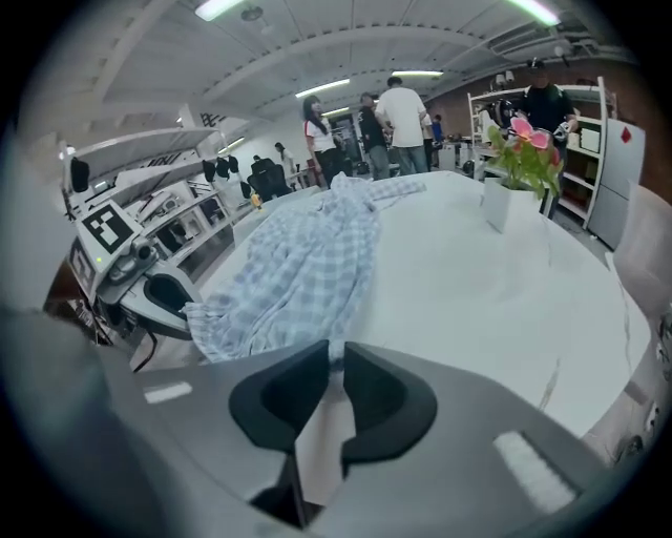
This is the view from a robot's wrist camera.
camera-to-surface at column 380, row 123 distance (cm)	165.1
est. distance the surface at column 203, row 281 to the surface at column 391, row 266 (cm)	231.4
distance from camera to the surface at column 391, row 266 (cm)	17.8
